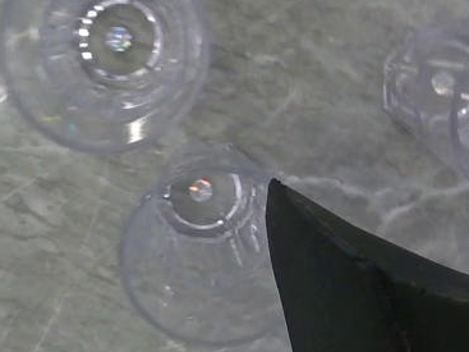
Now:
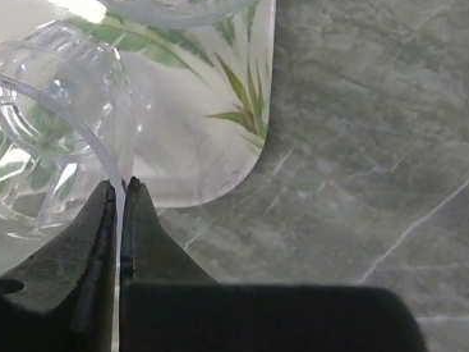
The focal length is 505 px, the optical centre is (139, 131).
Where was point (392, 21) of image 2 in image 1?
out of view
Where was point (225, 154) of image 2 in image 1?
out of view
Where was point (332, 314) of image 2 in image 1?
on the gripper
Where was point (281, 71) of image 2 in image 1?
out of view
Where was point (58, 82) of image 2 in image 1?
out of view
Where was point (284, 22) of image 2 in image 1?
out of view
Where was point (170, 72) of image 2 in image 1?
out of view
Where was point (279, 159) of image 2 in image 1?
out of view
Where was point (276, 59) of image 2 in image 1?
out of view
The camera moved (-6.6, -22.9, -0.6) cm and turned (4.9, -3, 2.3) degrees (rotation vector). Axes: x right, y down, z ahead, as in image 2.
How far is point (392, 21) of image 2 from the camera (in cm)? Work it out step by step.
In image 1: out of view, so can't triangulate
Estimated depth ≈ 24.8 cm
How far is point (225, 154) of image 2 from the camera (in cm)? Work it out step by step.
In image 1: out of view, so can't triangulate
Estimated depth ≈ 25.7 cm
